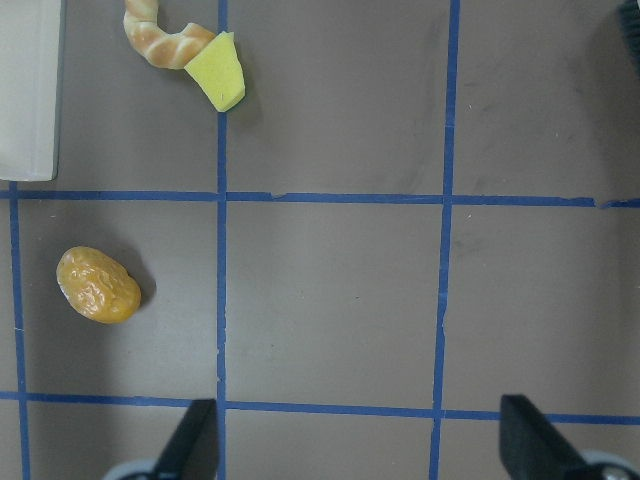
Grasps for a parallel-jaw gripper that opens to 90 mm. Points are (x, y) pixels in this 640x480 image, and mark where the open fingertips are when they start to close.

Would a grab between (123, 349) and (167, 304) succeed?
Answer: No

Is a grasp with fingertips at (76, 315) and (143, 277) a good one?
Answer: Yes

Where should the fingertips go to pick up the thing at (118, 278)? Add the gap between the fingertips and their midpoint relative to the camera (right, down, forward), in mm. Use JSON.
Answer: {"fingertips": [[73, 312], [136, 266]], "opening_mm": 90, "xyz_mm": [-242, 58, 505]}

